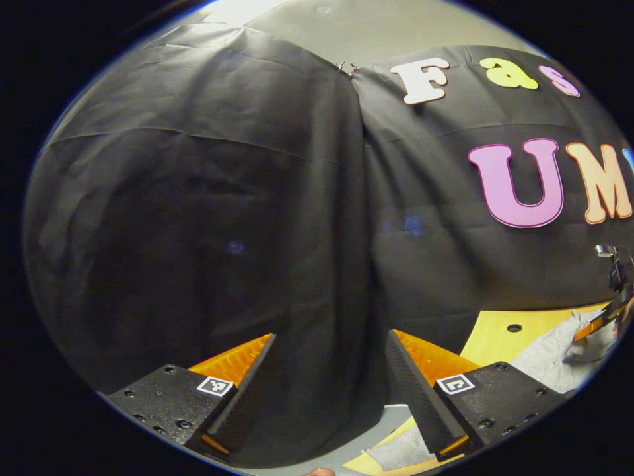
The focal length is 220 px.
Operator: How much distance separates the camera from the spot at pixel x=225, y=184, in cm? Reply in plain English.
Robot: From the viewpoint of this photo, the spot at pixel x=225, y=184 is 31.8 centimetres away.
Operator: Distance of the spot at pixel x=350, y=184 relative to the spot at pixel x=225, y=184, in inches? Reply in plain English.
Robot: The actual distance between the spot at pixel x=225, y=184 and the spot at pixel x=350, y=184 is close to 15.1 inches.
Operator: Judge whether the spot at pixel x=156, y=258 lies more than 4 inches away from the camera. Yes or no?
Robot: Yes.
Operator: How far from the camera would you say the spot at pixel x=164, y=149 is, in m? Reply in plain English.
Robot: The depth of the spot at pixel x=164, y=149 is 0.238 metres.
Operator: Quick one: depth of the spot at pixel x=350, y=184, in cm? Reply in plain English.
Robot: The range from the camera to the spot at pixel x=350, y=184 is 59.9 centimetres.
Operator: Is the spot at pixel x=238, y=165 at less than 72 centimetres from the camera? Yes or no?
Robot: Yes.
